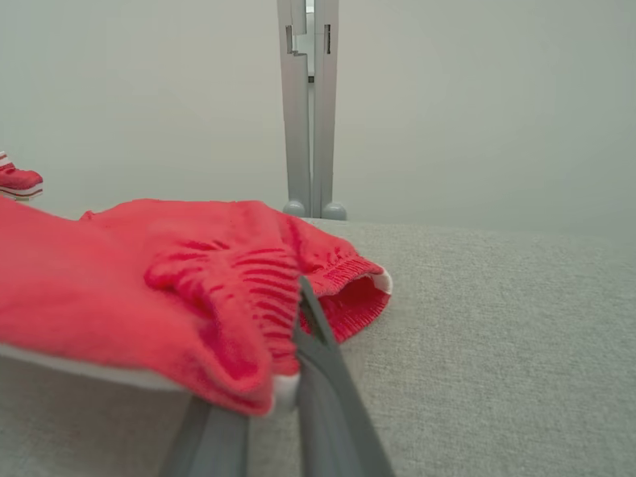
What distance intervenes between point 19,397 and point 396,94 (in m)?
0.548

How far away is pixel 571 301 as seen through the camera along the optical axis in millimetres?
271

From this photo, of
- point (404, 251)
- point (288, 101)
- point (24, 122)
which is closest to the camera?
point (404, 251)

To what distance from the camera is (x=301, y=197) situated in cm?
68.4

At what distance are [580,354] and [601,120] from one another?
17.39 inches

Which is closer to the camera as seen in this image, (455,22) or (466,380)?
(466,380)

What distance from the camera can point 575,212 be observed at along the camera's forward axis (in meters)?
0.619

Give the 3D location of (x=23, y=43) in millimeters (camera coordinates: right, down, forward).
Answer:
(-495, -333, 614)

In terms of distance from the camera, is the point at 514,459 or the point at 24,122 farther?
the point at 24,122

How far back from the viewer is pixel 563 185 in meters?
0.603

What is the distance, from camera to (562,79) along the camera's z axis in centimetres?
53.6

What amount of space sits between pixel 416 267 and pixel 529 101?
377 mm

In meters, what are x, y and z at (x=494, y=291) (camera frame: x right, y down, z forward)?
(0.116, 0.035, 0.278)

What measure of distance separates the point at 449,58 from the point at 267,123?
0.264 metres

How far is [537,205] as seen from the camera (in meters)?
0.623

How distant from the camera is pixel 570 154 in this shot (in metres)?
0.580

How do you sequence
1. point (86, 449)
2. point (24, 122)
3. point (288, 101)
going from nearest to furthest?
point (86, 449), point (288, 101), point (24, 122)

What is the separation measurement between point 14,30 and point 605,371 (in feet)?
2.841

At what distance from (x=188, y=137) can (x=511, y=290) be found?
1.809ft

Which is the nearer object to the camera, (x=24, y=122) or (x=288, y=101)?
(x=288, y=101)

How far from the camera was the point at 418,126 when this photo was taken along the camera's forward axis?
59.2 cm

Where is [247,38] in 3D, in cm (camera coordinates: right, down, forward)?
(-10.0, -28.5, 56.5)

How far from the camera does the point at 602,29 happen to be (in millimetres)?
503
